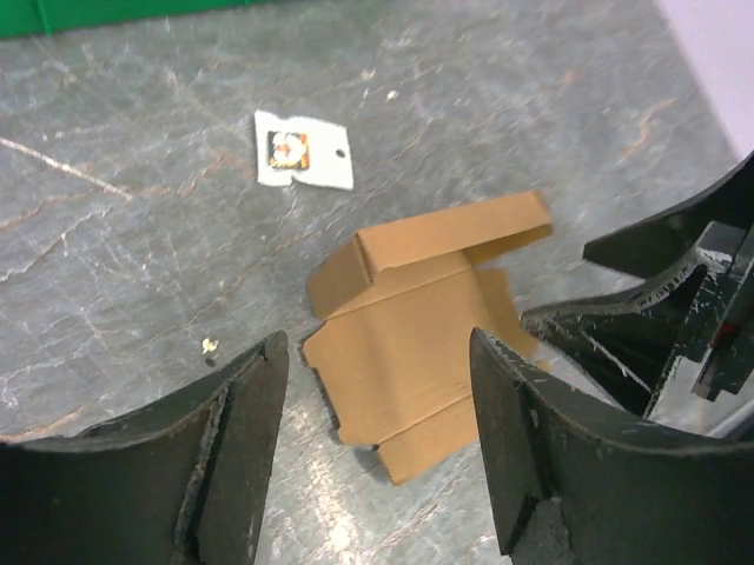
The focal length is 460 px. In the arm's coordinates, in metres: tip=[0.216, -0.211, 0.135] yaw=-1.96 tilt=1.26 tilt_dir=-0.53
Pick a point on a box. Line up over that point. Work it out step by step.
Box: pixel (402, 297)
Spot straight below the gripper: (286, 392)
Offset right in the picture ≈ 0.074 m
Offset up in the picture ≈ 0.067 m
Picture right, in the arm's axes = (cos(yaw), sin(yaw)) = (cos(-1.96), sin(-1.96)) = (-0.379, -0.925)
Picture up, in the arm's axes = (-sin(yaw), cos(yaw)) = (0.925, -0.379)
Move = offset right · picture right + offset up · picture up = 0.074 · (-0.379, -0.925) + 0.067 · (0.925, -0.379) = (0.034, -0.094) m
New position = tip + move = (0.216, -0.211) + (0.034, -0.094) = (0.250, -0.305) m
Distance to move = √(0.034² + (-0.094)²) = 0.100 m
Lined up already (within 0.02 m)? 0.100 ≥ 0.02, so no
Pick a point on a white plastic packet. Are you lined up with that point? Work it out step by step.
White plastic packet: pixel (308, 150)
Spot straight below the gripper: (286, 392)
Offset right in the picture ≈ 0.001 m
Offset up in the picture ≈ 0.156 m
Picture right, in the arm's axes = (cos(yaw), sin(yaw)) = (cos(-1.96), sin(-1.96)) = (-0.379, -0.925)
Picture up, in the arm's axes = (-sin(yaw), cos(yaw)) = (0.925, -0.379)
Move = offset right · picture right + offset up · picture up = 0.001 · (-0.379, -0.925) + 0.156 · (0.925, -0.379) = (0.144, -0.060) m
New position = tip + move = (0.216, -0.211) + (0.144, -0.060) = (0.360, -0.271) m
Distance to move = √(0.144² + (-0.060)²) = 0.156 m
Lined up (within 0.02 m)? 0.156 ≥ 0.02, so no
